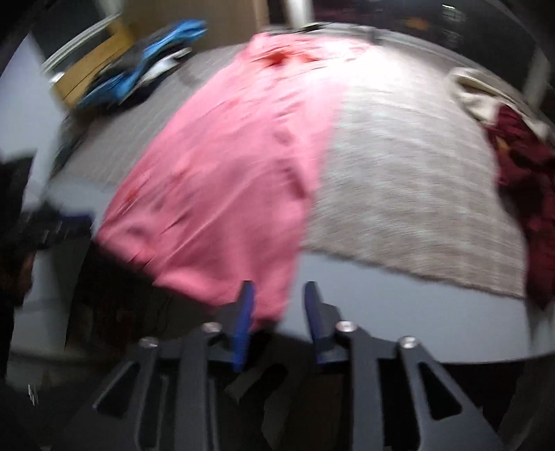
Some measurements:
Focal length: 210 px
How far into the scene is point (364, 206), counting from the camera in centimetres? -> 19.3
Identify the one closer to the camera: point (273, 143) or point (259, 213). -> point (259, 213)
Relative to the camera, is point (210, 177) farther off than point (241, 298)? -> yes
Distance of point (151, 82) from the lens in centimetres? -> 37.2
Range to point (274, 165) in centimetres? -> 21.3
